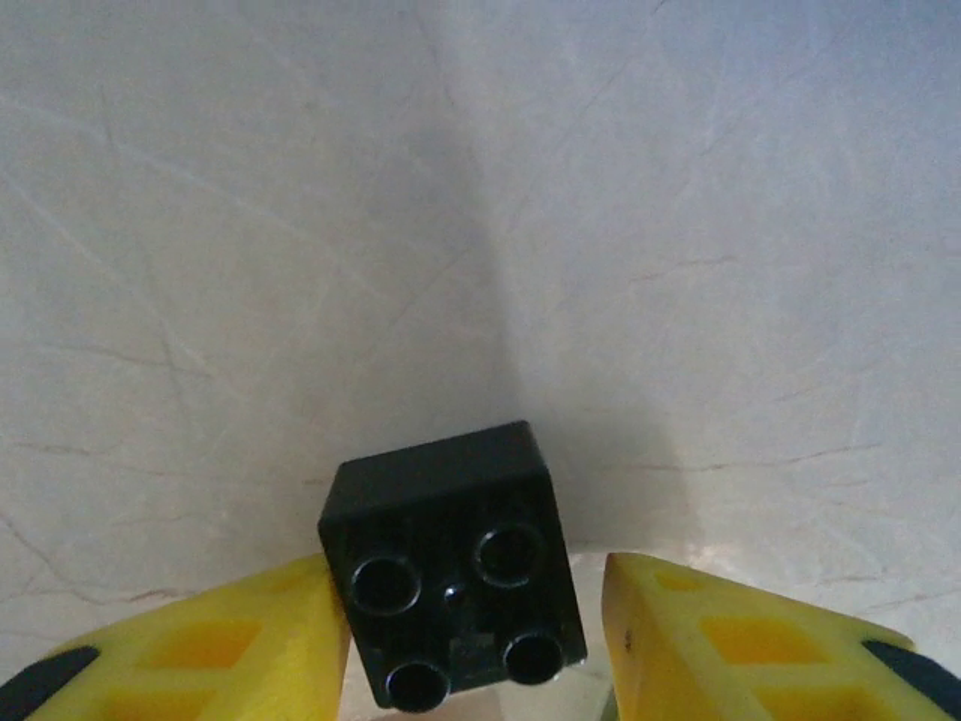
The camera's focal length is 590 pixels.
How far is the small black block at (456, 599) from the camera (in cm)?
8.5
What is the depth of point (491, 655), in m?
0.084
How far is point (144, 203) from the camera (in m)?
0.083
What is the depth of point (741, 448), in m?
0.099
